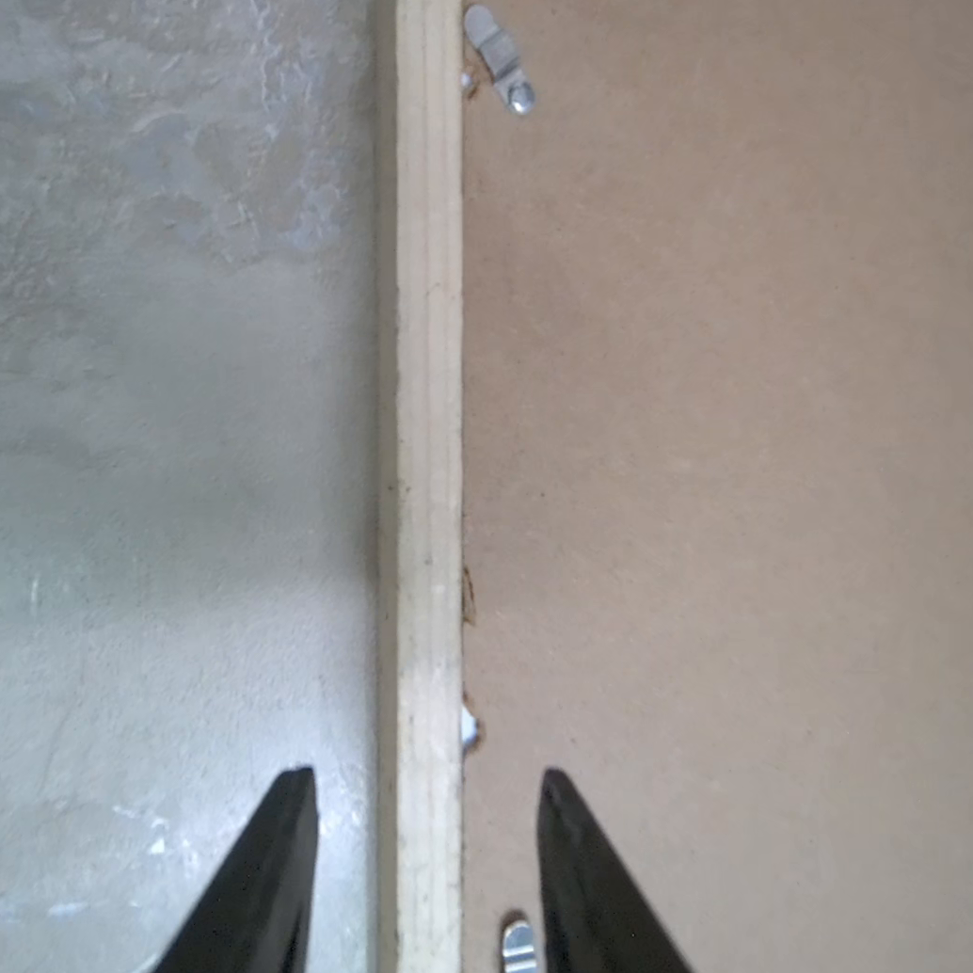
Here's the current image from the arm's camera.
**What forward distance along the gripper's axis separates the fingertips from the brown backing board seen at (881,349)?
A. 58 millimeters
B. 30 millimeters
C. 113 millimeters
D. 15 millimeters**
C

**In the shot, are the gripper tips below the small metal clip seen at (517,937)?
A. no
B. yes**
A

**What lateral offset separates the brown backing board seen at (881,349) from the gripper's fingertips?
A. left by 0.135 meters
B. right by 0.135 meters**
B

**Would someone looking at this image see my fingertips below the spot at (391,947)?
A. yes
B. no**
B

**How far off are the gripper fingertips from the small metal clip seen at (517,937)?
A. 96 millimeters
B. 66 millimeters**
A

